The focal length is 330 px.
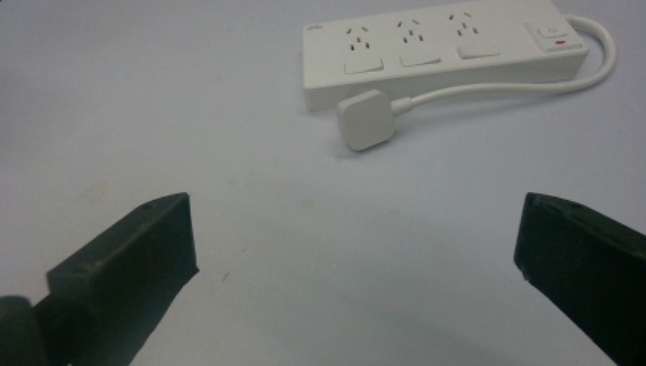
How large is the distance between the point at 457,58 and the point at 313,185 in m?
0.15

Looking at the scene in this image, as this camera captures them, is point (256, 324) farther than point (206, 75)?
No

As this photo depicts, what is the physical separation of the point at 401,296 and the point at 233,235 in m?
0.11

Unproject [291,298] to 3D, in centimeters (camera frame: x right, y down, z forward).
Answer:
(-1.8, 6.7, 19.2)

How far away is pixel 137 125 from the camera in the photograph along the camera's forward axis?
0.29 meters

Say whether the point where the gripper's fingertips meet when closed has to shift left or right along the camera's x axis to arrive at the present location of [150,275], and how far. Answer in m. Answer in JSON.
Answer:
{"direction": "left", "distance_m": 0.047}

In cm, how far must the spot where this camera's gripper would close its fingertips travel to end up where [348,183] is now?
11.9

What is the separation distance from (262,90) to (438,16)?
0.17 metres

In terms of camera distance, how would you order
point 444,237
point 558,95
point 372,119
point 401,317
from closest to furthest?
point 401,317
point 444,237
point 372,119
point 558,95

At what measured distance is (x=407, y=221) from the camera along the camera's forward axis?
0.687ft

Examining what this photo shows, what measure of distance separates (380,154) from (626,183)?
15.4 centimetres

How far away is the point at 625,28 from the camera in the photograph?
0.930 feet

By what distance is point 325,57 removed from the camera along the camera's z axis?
10.81 inches

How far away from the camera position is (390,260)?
0.648 ft

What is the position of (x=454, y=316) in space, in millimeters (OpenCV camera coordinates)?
(71, 71, 176)

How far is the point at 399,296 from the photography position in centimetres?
18.5

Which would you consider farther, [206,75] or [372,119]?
[206,75]

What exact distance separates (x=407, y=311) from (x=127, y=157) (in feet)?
0.80

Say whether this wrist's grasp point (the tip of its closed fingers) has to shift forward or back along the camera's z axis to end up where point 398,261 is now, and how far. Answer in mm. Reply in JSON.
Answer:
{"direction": "forward", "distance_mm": 84}

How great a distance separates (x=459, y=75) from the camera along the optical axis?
251mm

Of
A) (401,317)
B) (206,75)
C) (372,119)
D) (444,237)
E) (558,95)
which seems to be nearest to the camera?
(401,317)

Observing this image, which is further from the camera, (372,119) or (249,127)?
(249,127)

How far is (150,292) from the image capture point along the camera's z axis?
0.07m

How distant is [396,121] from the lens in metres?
0.26

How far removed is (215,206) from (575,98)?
279 mm

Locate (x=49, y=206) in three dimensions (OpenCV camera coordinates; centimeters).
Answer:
(-20.9, 1.9, 25.2)

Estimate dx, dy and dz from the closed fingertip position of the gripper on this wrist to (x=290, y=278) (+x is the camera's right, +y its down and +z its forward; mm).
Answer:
(-28, 51, 86)
